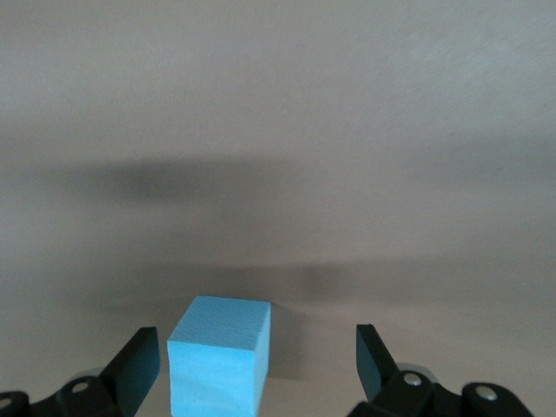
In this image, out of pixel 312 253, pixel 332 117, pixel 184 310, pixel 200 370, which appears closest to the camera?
pixel 200 370

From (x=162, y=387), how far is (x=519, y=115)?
0.346 metres

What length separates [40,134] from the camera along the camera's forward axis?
0.250 m

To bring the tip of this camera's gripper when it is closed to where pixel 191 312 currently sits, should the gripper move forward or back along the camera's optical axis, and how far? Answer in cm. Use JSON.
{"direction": "forward", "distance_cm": 7.1}

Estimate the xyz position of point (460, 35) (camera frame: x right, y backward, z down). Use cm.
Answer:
(11.2, -20.7, -10.9)

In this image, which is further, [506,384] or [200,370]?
[506,384]

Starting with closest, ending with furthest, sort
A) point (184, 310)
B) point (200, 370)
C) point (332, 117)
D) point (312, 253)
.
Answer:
point (200, 370) < point (332, 117) < point (312, 253) < point (184, 310)

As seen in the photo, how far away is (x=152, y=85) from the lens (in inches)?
9.25

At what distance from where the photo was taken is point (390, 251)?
0.806ft

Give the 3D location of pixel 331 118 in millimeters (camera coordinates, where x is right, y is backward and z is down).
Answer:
(35, -228, -62)

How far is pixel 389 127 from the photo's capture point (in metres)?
0.225

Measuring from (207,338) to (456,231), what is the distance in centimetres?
18.4

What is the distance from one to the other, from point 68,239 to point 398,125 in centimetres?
26.5

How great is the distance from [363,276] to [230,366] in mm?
114

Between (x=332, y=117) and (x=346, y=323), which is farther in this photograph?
(x=346, y=323)

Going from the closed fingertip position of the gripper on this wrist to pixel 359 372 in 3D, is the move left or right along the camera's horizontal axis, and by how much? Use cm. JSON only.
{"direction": "right", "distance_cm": 4.5}

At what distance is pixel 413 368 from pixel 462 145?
0.172 meters

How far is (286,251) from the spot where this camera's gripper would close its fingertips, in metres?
0.094

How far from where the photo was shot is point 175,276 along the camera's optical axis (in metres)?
0.265

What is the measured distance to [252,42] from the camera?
22.2 cm

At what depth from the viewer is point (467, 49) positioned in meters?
0.208

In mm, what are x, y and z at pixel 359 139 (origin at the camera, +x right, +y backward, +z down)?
(54, -230, -48)

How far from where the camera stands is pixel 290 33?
218 mm

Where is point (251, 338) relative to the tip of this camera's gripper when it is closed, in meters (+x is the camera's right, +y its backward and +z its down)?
(-0.007, -0.048, 0.021)

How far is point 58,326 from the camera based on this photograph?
288 millimetres

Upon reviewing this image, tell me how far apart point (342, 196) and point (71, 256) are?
220mm
